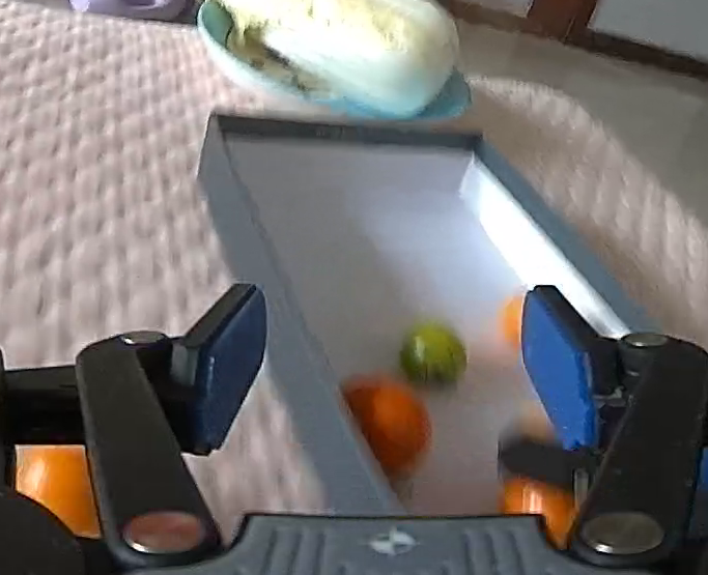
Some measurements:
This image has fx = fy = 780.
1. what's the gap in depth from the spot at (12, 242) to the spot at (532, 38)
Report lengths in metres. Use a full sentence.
How much farther the spot at (532, 38) is than the spot at (12, 242) from the camera: 2.412 m.
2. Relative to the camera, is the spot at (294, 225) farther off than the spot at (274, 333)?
Yes
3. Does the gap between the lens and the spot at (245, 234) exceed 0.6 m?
No
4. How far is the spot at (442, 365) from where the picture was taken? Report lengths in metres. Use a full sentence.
The spot at (442, 365) sits 0.322 m from the camera.
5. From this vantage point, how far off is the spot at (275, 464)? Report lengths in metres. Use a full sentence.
Looking through the camera, the spot at (275, 464) is about 0.283 m away.
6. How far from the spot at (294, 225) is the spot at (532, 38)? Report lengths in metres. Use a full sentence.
The distance separating the spot at (532, 38) and the spot at (294, 225) is roughly 2.597 m.
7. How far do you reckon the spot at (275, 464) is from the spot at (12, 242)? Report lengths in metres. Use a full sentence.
In the real scene, the spot at (275, 464) and the spot at (12, 242) are separated by 0.153 m, point to point.
